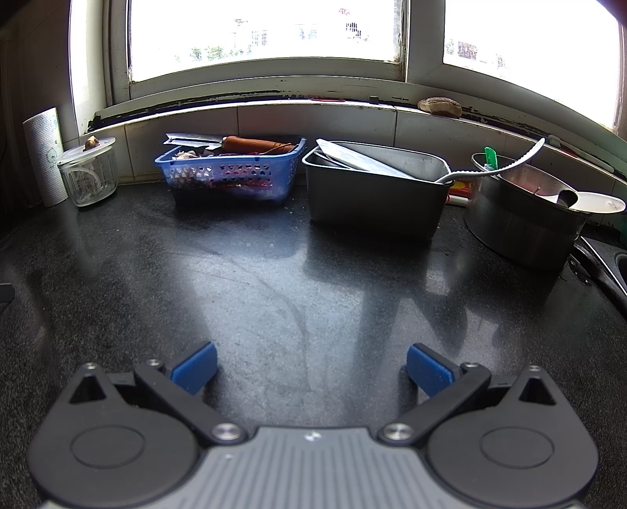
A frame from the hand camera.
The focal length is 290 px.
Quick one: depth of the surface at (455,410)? 6.7 centimeters
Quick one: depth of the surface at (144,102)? 36.8 centimeters
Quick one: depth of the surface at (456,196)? 31.8 centimeters
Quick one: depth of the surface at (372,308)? 18.8 centimeters
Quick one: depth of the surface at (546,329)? 17.0 centimeters
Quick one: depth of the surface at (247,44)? 35.5 centimeters
